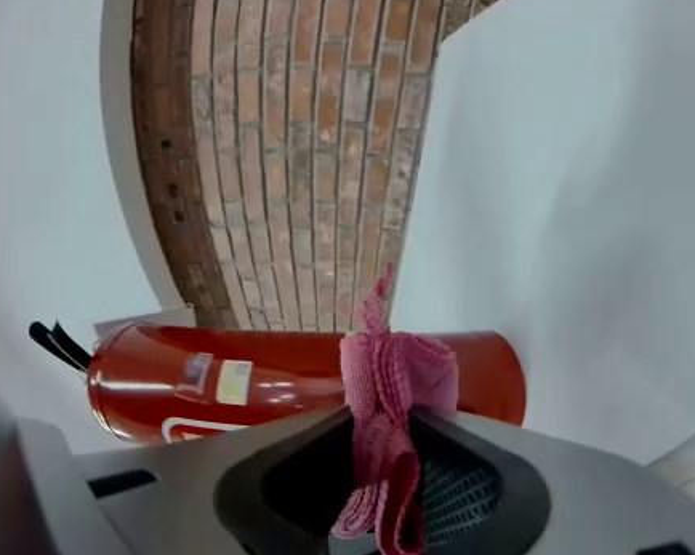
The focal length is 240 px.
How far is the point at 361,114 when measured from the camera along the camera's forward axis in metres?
0.47

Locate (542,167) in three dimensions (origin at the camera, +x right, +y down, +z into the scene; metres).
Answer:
(0.160, -0.097, 0.155)

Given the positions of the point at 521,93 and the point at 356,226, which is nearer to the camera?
the point at 521,93

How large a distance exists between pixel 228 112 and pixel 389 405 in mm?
641

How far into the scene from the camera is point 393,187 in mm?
562

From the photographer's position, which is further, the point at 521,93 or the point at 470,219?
the point at 470,219

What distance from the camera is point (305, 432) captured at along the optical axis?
75mm

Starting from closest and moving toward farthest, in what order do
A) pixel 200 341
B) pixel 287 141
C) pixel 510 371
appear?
1. pixel 510 371
2. pixel 200 341
3. pixel 287 141

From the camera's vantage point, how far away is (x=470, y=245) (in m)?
0.28

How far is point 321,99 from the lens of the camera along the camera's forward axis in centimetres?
45.9

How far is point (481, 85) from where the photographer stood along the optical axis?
242 millimetres

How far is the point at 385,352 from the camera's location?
0.326 ft

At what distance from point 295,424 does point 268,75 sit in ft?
2.02

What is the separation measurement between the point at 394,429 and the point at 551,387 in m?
0.14

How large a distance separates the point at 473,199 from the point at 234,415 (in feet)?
1.11

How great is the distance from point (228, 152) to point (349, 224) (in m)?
0.35

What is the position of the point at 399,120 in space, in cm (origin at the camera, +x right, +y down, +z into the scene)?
(10.4, -34.7, 47.3)

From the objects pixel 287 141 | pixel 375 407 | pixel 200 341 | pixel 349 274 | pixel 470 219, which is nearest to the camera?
pixel 375 407

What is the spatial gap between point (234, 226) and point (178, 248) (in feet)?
0.70

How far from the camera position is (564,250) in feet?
0.44

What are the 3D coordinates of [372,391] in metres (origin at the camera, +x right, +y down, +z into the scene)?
(0.010, 0.048, 0.096)

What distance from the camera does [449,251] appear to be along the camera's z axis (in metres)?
0.35

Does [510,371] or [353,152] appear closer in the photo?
[510,371]
